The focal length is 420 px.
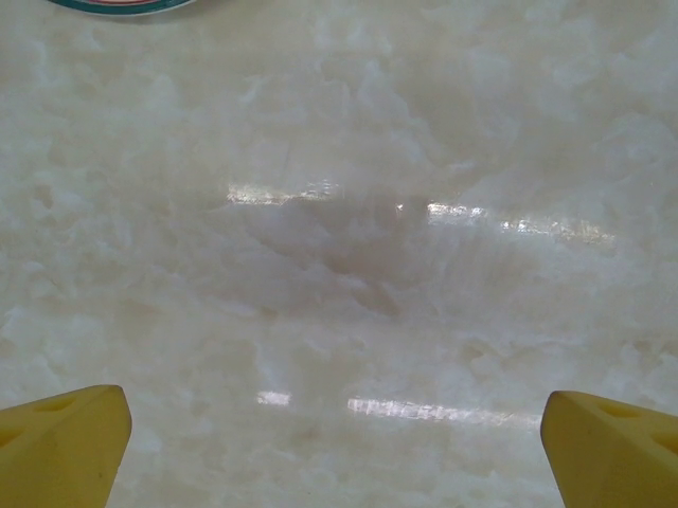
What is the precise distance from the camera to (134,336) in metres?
0.255

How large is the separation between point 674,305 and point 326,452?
220mm

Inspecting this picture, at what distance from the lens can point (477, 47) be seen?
0.209 metres

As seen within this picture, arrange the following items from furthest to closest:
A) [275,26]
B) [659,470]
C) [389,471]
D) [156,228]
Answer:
[389,471]
[156,228]
[275,26]
[659,470]

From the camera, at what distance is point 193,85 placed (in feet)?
0.726

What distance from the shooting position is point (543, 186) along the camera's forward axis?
22.1cm

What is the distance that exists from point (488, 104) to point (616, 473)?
0.187 metres

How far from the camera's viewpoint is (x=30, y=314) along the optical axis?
257mm

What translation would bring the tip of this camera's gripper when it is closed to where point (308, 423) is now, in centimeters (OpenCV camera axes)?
(-1.5, 7.0, 16.7)

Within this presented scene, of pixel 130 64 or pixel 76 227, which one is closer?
pixel 130 64

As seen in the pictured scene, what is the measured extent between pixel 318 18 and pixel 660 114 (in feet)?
0.595

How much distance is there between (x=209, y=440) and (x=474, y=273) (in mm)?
196

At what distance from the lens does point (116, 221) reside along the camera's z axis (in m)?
0.240

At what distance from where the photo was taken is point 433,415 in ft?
0.833

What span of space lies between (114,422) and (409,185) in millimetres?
179

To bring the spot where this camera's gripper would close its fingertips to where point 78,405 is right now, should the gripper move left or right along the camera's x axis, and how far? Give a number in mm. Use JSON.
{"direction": "left", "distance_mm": 49}

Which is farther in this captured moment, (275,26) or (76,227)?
(76,227)

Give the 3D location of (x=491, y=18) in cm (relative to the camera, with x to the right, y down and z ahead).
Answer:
(7.9, -11.9, 20.6)

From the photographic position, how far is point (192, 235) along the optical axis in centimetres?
23.9

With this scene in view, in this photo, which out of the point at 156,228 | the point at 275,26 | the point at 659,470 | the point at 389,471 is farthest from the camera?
the point at 389,471

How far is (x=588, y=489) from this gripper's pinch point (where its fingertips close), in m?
0.052

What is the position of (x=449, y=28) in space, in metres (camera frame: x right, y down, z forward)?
(0.059, -0.115, 0.208)

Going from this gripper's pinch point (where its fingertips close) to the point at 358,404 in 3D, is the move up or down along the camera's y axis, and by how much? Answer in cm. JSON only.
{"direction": "down", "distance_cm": 5.6}

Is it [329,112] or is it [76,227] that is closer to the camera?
[329,112]

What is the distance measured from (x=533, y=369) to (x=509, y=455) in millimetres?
59

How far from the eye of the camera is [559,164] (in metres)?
0.218

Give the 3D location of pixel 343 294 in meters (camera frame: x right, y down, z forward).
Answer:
(0.007, 0.021, 0.241)
